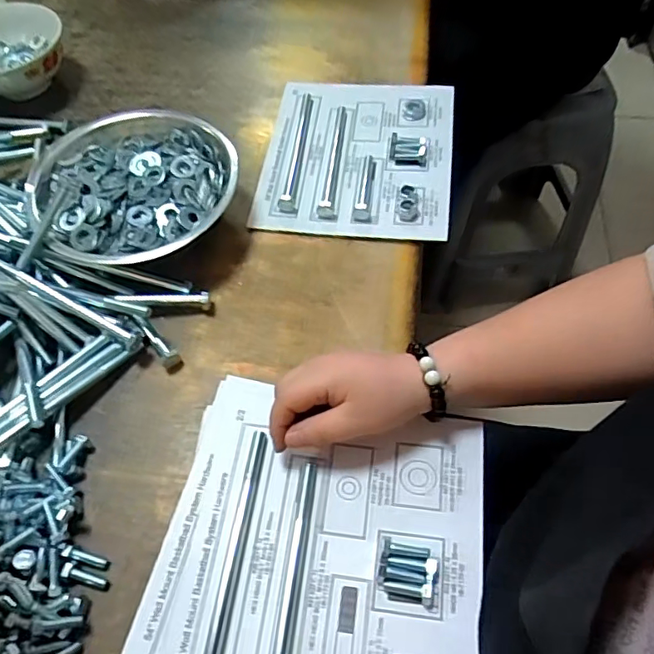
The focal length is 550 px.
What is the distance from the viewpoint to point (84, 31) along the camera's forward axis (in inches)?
28.44

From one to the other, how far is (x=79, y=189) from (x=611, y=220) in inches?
58.15

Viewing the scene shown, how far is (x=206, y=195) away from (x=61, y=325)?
6.61 inches

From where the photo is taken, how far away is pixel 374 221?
1.745 feet

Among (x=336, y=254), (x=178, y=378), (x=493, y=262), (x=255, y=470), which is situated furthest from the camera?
(x=493, y=262)

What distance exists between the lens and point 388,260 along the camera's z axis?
51.3 centimetres

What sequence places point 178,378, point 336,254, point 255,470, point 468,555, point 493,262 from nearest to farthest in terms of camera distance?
1. point 468,555
2. point 255,470
3. point 178,378
4. point 336,254
5. point 493,262

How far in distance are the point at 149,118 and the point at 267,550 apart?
1.366ft

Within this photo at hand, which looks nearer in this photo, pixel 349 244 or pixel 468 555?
pixel 468 555

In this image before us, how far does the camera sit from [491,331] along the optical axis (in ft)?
1.24

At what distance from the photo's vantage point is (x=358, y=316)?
0.48m

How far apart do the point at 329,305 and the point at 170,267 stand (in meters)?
0.14

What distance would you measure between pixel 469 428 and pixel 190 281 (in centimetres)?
26.8

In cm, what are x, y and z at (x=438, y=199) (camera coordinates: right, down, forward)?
(10.6, -12.1, 53.4)

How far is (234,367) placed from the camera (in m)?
0.46

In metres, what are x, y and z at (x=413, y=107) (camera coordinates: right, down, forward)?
(0.093, -0.237, 0.613)

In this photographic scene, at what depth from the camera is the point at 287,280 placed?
1.664ft

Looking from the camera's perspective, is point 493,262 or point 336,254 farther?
point 493,262

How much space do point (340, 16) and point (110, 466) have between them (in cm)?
62.4

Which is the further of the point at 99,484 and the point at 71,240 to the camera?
the point at 71,240

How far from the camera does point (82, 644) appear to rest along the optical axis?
349 millimetres

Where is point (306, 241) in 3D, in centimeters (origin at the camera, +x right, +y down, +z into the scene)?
(-1.9, -8.0, 52.8)

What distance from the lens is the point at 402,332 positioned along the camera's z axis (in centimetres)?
47.1
